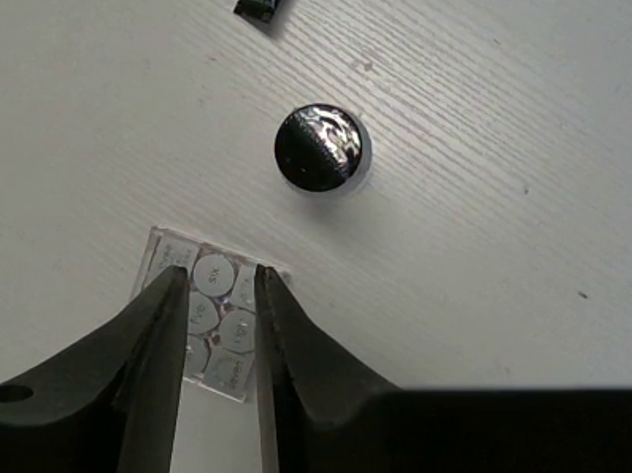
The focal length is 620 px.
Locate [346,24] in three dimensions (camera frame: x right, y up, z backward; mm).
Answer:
(14, 99, -291)

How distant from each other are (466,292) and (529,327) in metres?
0.031

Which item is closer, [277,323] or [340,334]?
[277,323]

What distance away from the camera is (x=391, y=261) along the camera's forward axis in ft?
0.963

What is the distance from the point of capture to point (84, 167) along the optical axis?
0.305 meters

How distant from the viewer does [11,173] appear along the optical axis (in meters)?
0.309

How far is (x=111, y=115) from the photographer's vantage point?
0.303 meters

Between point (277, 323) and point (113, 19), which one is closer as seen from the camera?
point (277, 323)

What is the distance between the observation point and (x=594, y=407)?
1.41 inches

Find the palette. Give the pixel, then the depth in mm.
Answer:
(219, 354), 299 mm

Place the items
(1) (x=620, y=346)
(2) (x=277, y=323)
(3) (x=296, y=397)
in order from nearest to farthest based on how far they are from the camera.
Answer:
(3) (x=296, y=397)
(2) (x=277, y=323)
(1) (x=620, y=346)

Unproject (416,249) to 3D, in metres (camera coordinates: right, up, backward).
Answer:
(0.045, -0.006, -0.292)

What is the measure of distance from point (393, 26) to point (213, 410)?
20.2 centimetres

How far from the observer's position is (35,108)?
1.005 feet

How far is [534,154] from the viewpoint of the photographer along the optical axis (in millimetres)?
286

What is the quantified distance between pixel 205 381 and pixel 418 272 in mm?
114

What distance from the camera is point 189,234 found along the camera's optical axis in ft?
0.989

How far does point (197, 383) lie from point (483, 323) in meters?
0.137
